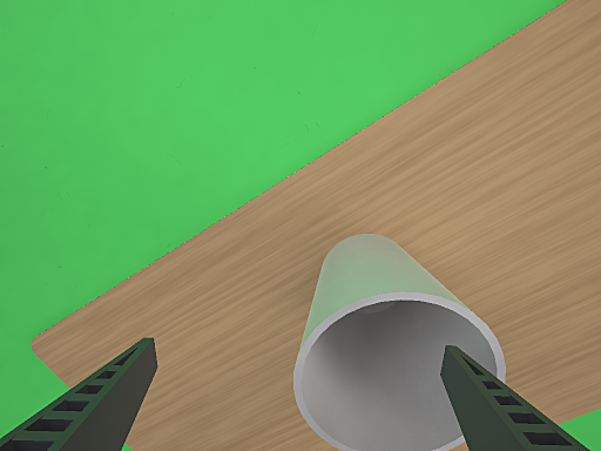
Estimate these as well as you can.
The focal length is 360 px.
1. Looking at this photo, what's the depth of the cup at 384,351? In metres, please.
0.194m
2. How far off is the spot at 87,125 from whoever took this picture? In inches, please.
7.8in
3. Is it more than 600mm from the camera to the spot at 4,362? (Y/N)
N
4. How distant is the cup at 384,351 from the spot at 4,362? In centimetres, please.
26.2cm
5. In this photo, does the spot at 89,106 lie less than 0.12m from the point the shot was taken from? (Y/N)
N
